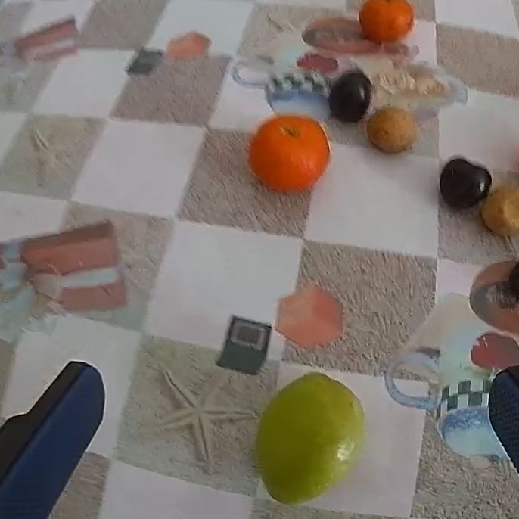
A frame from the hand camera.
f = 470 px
1. If the image's left-right axis were reversed, which side of the green fruit at (312, 429) would the small brown fruit at (391, 128) be on: left or right?
(a) right (b) left
(b)
2. If the arm must grab whichever item is horizontally nearer the right edge of the image, which does it take, the small brown fruit at (391, 128) or the orange at (290, 149)?
(a) the orange (b) the small brown fruit
(b)
3. Scanning the photo from top to bottom, which of the green fruit at (312, 429) or the orange at (290, 149) would you reach first?
(a) the green fruit (b) the orange
(b)
